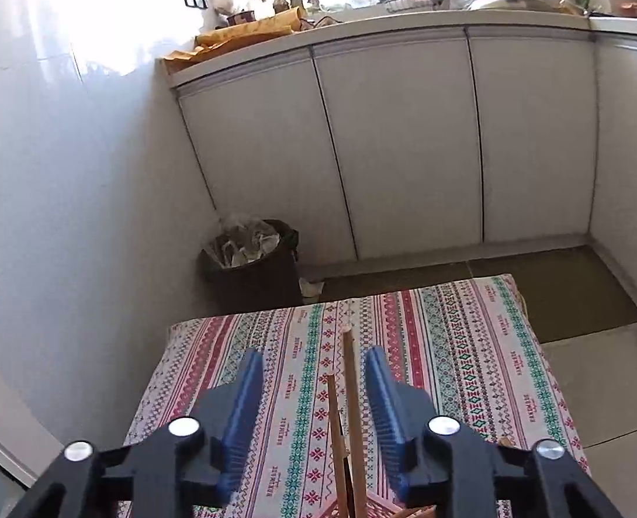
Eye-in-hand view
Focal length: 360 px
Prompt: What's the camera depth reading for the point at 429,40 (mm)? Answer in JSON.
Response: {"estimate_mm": 740}

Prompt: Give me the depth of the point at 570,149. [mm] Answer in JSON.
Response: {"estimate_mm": 819}

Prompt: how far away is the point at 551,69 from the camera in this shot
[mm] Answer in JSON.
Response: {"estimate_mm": 712}

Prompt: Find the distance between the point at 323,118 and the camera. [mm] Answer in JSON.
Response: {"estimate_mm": 888}

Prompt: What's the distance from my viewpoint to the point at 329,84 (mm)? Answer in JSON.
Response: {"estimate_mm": 835}

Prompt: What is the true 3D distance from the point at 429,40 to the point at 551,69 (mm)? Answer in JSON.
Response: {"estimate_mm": 349}

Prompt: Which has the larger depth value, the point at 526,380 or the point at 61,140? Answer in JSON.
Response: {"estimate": "point at 61,140"}

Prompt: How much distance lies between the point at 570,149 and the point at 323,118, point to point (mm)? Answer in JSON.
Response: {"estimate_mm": 718}

